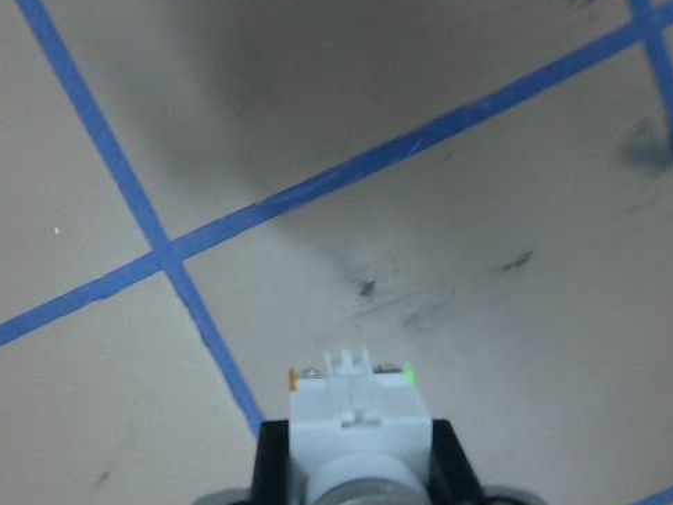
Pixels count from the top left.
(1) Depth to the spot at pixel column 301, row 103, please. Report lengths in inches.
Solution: Approximately 11.4 in.
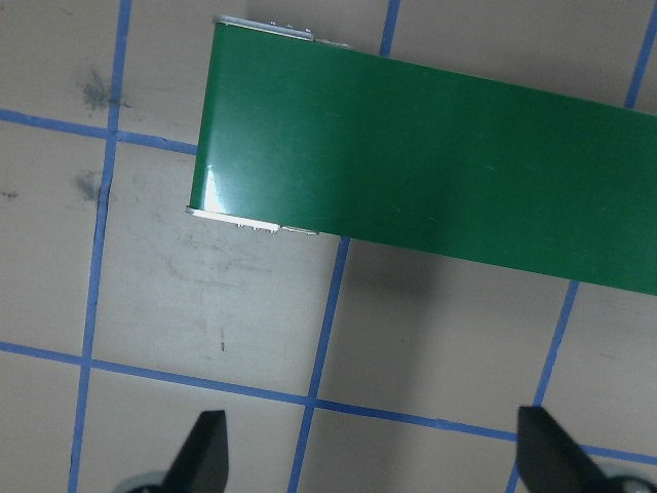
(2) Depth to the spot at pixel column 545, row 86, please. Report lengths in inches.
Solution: Approximately 18.0 in.
